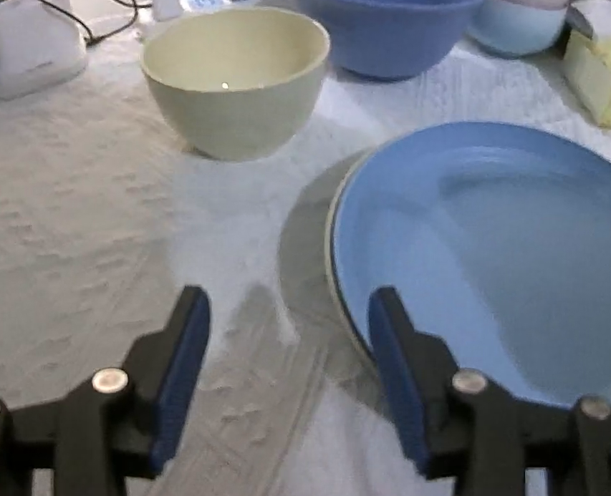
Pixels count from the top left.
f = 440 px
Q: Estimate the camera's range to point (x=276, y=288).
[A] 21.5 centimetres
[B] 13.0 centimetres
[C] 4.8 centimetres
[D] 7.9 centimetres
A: A
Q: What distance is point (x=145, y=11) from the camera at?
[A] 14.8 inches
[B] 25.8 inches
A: A
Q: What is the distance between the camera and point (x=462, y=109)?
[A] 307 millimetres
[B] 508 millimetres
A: A
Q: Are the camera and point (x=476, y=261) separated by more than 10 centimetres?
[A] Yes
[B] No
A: A
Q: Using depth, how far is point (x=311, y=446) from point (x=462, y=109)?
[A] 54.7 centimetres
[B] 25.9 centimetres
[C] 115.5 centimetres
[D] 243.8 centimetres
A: B
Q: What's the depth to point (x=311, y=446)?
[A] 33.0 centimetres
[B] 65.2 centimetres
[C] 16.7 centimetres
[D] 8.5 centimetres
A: C
